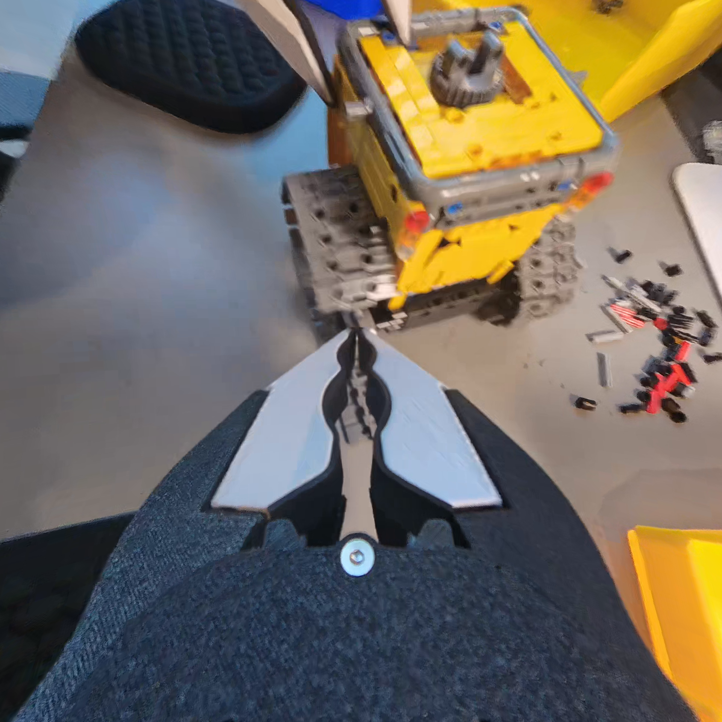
- Measure the straight-line distance from point (319, 446) to point (229, 130). (Unit: mm) Digits only.
= 289
- From the camera, how far is point (662, 274)? (Unit: mm) Digits only.
= 242
- Where along the depth axis is point (411, 339), counting from the camera? (Unit: mm) Digits only.
= 206
- distance point (270, 672) and point (633, 166)
(Unit: mm) Digits only.
= 419
- Judging by depth only, is point (270, 672) nearer to the viewer than point (229, 130)? Reply YES or NO.
= YES
- From this vantage point, how far off is point (319, 446)? (Unit: mm) Digits only.
= 76
